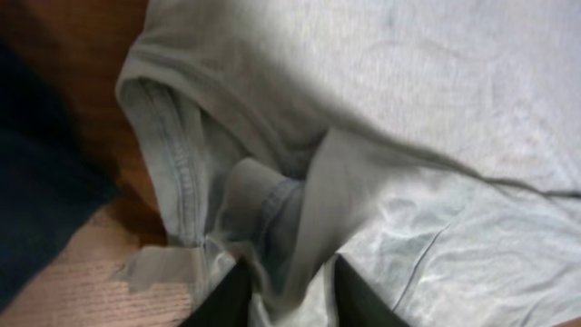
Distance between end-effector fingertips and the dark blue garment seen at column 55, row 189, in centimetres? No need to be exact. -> 9
